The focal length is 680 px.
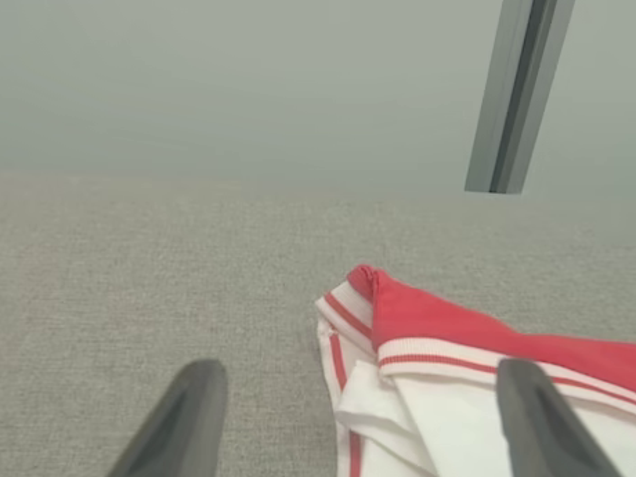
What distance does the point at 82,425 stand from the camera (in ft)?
0.728

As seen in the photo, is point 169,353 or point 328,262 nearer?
point 169,353

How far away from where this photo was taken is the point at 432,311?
23.4cm

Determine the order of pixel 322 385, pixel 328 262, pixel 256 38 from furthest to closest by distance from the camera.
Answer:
pixel 256 38, pixel 328 262, pixel 322 385

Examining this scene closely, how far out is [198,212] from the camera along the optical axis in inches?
14.89

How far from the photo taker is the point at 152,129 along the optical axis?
69.2 centimetres

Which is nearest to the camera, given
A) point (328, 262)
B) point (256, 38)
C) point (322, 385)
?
point (322, 385)

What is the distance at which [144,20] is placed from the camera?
2.126 feet

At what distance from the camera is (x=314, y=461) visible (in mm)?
212

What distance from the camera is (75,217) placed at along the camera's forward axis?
363 millimetres

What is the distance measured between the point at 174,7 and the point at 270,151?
15.4 cm

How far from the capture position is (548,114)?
0.709 metres

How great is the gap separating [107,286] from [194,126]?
41.6 centimetres

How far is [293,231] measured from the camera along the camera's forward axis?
1.178 ft

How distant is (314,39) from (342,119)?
0.261 feet

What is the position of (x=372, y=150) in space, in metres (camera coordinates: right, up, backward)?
(0.058, 0.089, -0.711)

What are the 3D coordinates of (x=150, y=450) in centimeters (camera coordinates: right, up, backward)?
(-2.0, -2.6, -8.2)

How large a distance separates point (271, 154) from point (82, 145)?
0.601 feet

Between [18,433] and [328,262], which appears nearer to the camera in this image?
[18,433]

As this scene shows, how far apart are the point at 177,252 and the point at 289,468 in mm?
150

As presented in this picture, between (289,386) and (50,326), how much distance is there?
98 millimetres

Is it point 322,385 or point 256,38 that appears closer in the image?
point 322,385

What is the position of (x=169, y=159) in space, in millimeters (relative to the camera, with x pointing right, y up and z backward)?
(-145, 77, -706)
